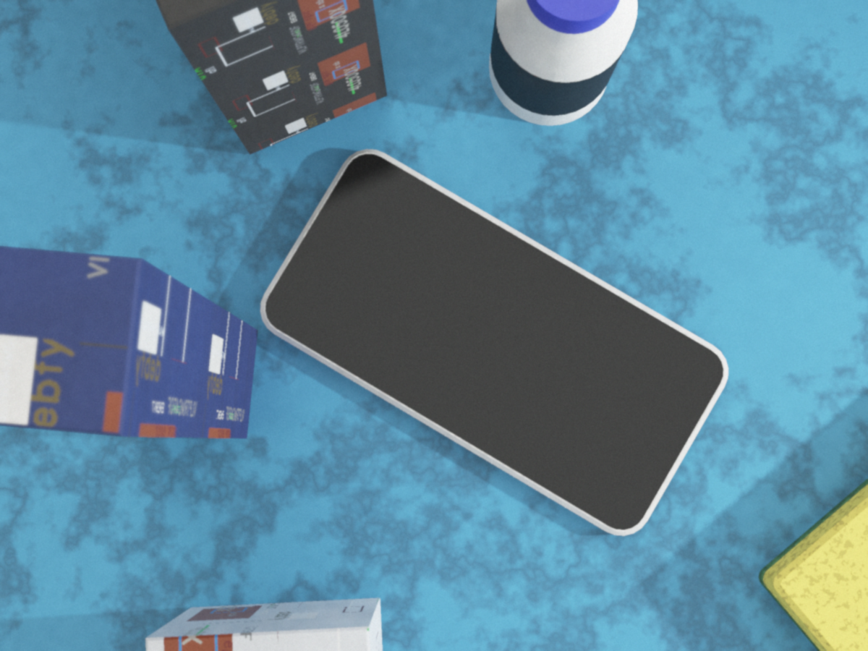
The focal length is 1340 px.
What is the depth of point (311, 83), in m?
0.44
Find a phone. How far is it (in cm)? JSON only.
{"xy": [495, 341], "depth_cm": 48.0}
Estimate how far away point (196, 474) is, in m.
0.48
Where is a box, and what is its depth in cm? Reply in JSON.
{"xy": [118, 350], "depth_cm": 29.5}
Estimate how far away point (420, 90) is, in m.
0.50
